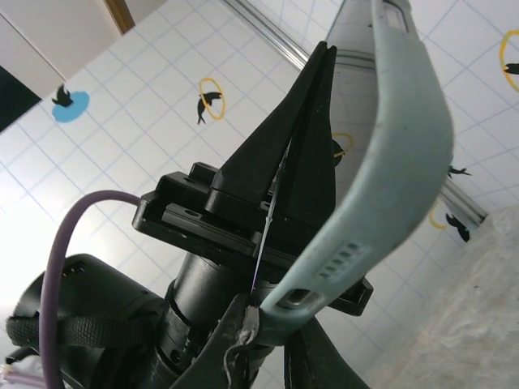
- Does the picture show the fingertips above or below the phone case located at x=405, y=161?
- In the picture, the fingertips are below the phone case located at x=405, y=161.
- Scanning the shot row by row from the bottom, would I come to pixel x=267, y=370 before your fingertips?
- Yes.
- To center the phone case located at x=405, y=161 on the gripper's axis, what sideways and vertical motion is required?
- The gripper is lined up with the phone case located at x=405, y=161 once it moves 15 mm to the right and 60 mm up.
